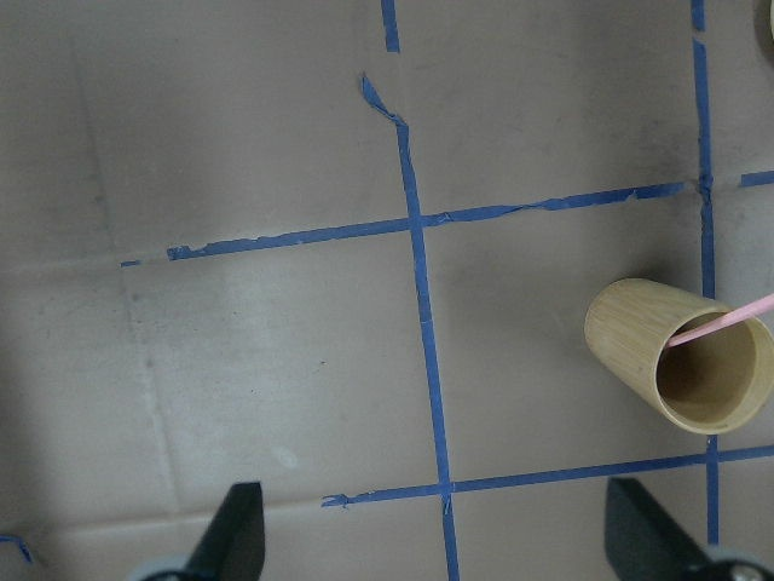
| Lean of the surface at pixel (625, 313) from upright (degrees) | 0 deg |
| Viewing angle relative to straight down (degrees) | 11 deg |
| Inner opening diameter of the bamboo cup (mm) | 74mm |
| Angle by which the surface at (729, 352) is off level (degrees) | 89 deg |
